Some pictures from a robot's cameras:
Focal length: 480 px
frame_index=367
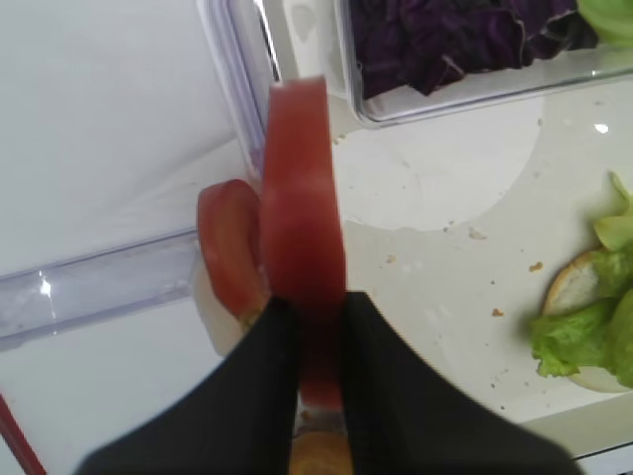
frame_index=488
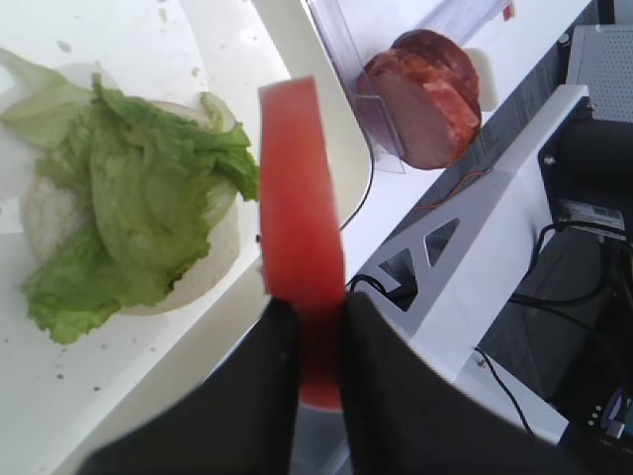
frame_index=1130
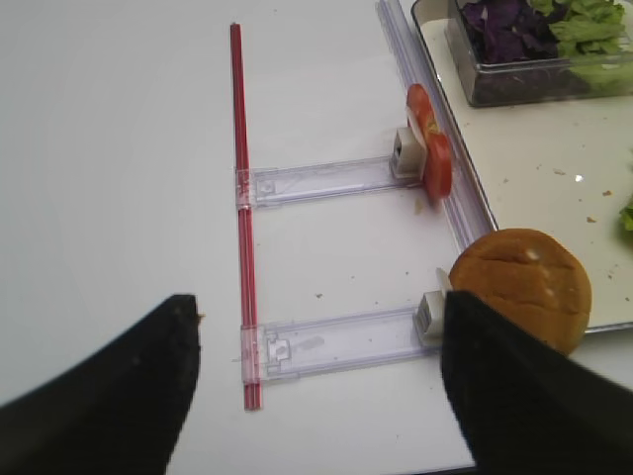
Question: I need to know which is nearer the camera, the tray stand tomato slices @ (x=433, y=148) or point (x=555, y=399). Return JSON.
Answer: {"value": "point (x=555, y=399)"}

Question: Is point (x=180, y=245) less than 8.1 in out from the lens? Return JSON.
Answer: {"value": false}

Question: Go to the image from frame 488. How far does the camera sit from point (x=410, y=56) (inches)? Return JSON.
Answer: {"value_in": 9.0}

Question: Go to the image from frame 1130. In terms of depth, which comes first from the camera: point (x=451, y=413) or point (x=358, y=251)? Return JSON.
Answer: {"value": "point (x=451, y=413)"}

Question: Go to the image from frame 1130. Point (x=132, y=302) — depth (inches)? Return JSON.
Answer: {"value_in": 14.0}

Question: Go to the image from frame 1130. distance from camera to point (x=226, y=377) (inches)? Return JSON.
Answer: {"value_in": 12.7}

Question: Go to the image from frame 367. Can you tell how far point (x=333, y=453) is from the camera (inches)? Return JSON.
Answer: {"value_in": 9.1}

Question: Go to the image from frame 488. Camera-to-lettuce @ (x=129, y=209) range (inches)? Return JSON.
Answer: {"value_in": 6.4}

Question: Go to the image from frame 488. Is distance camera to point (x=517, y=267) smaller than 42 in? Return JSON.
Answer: {"value": true}

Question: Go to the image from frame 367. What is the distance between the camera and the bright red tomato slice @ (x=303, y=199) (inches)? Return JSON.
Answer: {"value_in": 3.8}

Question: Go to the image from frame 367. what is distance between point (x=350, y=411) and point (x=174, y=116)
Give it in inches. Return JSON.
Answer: {"value_in": 6.0}

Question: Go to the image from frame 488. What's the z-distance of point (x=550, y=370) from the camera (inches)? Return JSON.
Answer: {"value_in": 109.5}

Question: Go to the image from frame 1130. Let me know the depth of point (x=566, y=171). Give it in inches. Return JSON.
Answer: {"value_in": 15.7}

